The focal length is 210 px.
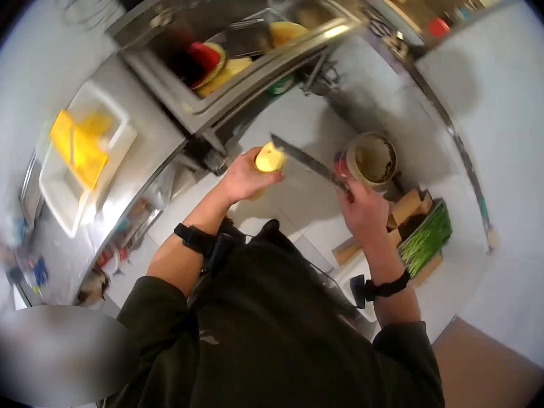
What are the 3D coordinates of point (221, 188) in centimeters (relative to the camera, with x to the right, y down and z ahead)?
(-8.9, -2.8, 35.8)

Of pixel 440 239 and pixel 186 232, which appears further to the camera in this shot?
pixel 440 239

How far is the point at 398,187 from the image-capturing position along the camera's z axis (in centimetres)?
137.8

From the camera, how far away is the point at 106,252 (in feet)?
2.805

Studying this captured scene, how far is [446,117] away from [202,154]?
1.182 m

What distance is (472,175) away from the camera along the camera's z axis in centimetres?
66.6

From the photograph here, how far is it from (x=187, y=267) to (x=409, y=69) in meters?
1.005

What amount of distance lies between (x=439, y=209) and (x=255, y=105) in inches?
53.05

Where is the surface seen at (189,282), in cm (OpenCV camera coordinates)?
(-13.6, 12.7, 30.4)

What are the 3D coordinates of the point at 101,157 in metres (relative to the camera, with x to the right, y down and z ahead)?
(-0.436, -0.119, 0.391)

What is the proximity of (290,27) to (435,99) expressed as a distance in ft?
2.385

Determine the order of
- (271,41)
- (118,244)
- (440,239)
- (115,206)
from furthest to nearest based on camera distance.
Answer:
(440,239) → (118,244) → (271,41) → (115,206)

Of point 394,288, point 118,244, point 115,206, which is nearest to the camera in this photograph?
point 394,288

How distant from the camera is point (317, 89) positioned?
49.19 inches

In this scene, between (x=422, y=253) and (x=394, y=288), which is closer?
(x=394, y=288)

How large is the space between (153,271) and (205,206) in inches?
5.77

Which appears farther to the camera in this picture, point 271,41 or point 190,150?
point 190,150

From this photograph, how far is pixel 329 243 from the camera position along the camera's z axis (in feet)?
4.380

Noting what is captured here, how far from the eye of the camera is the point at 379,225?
329 millimetres

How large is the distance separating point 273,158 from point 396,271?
1.036 feet

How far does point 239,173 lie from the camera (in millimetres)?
362

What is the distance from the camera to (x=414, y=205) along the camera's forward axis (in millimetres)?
1030

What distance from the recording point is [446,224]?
101.6 centimetres
